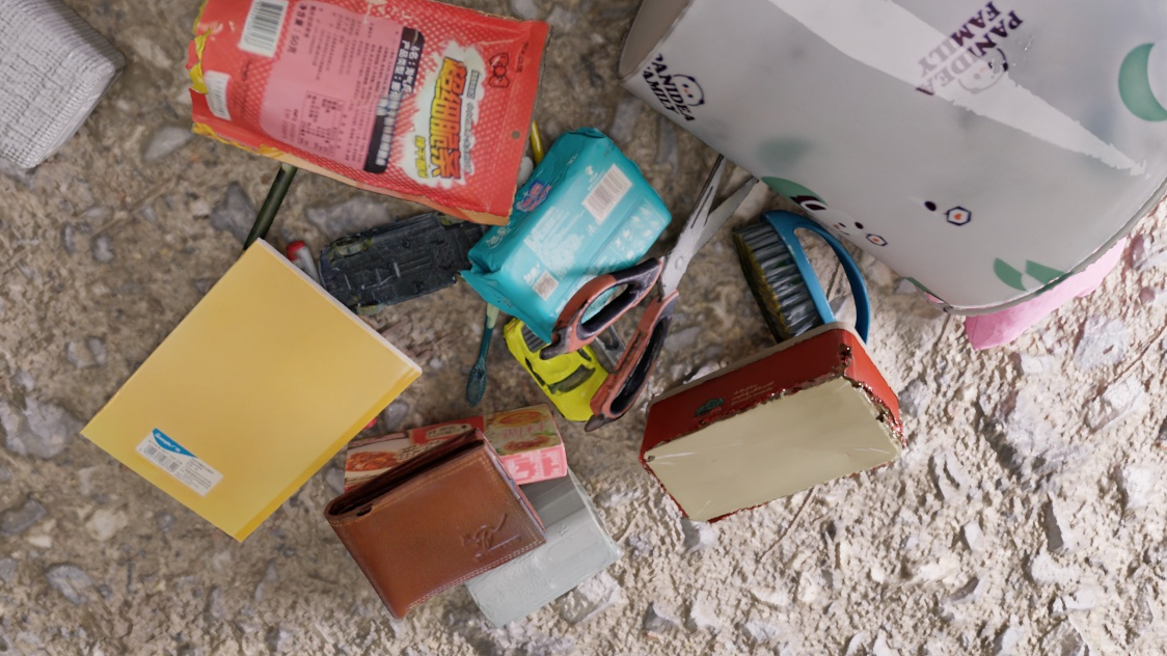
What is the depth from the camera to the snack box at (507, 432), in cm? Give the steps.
Edge pixels: (344, 479), (562, 439)
Physical size parallel to the image plane ≈ 15.8 cm
Size in pixels = √((562 − 344)² + (479 − 439)²) = 222 px
Focal length ≈ 950 px
Distance from the camera = focal length × physical size ÷ size in pixels = 950 × 15.8 ÷ 222 = 67.6 cm
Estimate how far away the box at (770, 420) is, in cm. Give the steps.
Edge pixels: (651, 473), (884, 376)
Physical size parallel to the image plane ≈ 17.6 cm
Size in pixels = √((884 − 651)² + (473 − 376)²) = 252 px
Distance from the camera = focal length × physical size ÷ size in pixels = 950 × 17.6 ÷ 252 = 66.3 cm
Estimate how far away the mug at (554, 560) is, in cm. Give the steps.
Edge pixels: (466, 586), (594, 509)
Physical size parallel to the image plane ≈ 11.3 cm
Size in pixels = √((594 − 466)² + (586 − 509)²) = 149 px
Distance from the camera = focal length × physical size ÷ size in pixels = 950 × 11.3 ÷ 149 = 72.0 cm
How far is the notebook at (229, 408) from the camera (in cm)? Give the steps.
Edge pixels: (343, 305), (168, 495)
Physical size parallel to the image plane ≈ 18.1 cm
Size in pixels = √((343 − 168)² + (495 − 305)²) = 258 px
Distance from the camera = focal length × physical size ÷ size in pixels = 950 × 18.1 ÷ 258 = 66.6 cm
